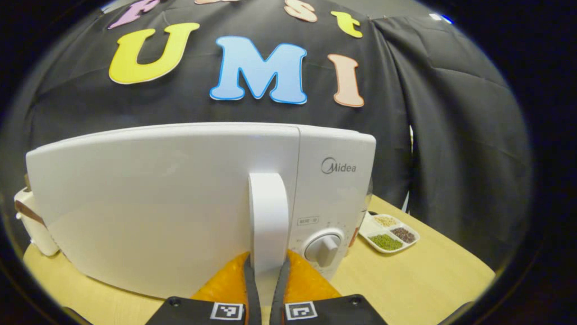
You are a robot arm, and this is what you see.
> In this picture, how far from the camera is the spot at (x=203, y=264)?
(a) 0.081m (b) 0.055m (c) 0.119m (d) 0.038m
(c)
> How far off is the spot at (x=347, y=239) from whoever took this picture?
(a) 0.264m (b) 0.061m (c) 0.161m (d) 0.099m
(c)
> Find the distance between the spot at (x=190, y=290) and the spot at (x=174, y=82).
(a) 1.254m (b) 0.316m (c) 0.630m
(c)
> The spot at (x=174, y=82) — depth?
(a) 0.898m (b) 0.225m (c) 0.449m
(c)
> How far is the spot at (x=347, y=239) away from the spot at (x=212, y=127)?
(a) 0.085m (b) 0.169m
(b)
> From where the camera is, is the spot at (x=295, y=188) the more distant one compared to the spot at (x=212, y=127)?
(a) Yes (b) No
(a)
> Say which is more distant from the camera: the spot at (x=141, y=252) or the spot at (x=190, y=290).
(a) the spot at (x=141, y=252) (b) the spot at (x=190, y=290)
(b)
